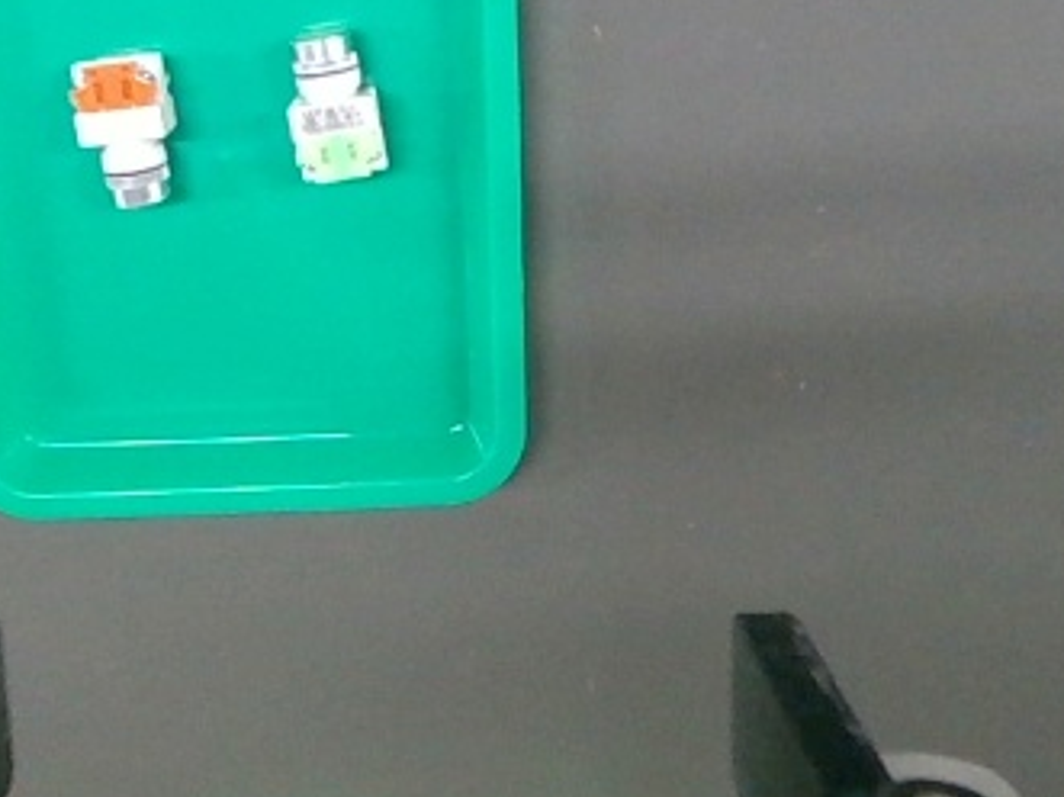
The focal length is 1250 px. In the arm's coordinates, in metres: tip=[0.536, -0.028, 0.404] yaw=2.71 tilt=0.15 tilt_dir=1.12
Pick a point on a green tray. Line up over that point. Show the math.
Green tray: pixel (268, 342)
Going straight down, the gripper lands at: (431, 153)
Error right in the picture ≈ -0.078 m
Error up in the picture ≈ -0.088 m
Picture right, in the arm's axes = (cos(yaw), sin(yaw)) = (cos(2.71), sin(2.71)) = (-0.908, 0.418)
Picture up, in the arm's axes = (-sin(yaw), cos(yaw)) = (-0.418, -0.908)
Move = error right × picture right + error up × picture up = -0.078 × (-0.908, 0.418) + (-0.088) × (-0.418, -0.908) = (0.108, 0.047) m
Target = tip + move = (0.536, -0.028) + (0.108, 0.047) = (0.644, 0.019) m
Length of the move = √(0.108² + 0.047²) = 0.118 m
Already lined up (within 0.02 m)? 0.118 ≥ 0.02, so no
